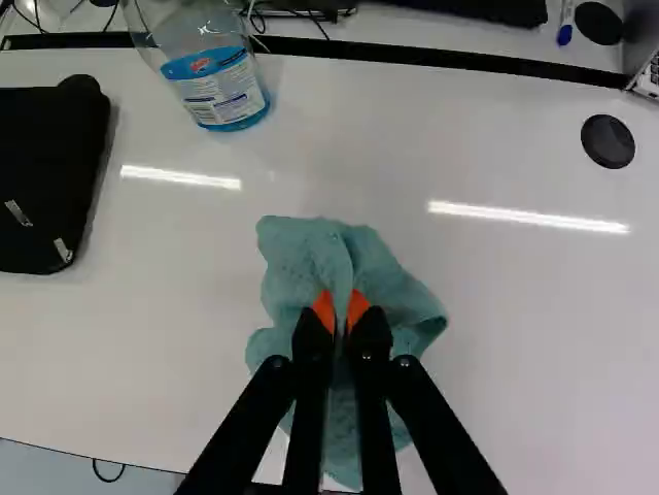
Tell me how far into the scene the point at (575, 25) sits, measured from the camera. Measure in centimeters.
38.1

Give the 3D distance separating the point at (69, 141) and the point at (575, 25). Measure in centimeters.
77.8

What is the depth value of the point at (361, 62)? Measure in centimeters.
37.5

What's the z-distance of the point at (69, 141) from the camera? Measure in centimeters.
30.9

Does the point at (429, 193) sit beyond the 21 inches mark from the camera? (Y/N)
N

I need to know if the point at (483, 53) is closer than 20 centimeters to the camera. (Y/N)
N

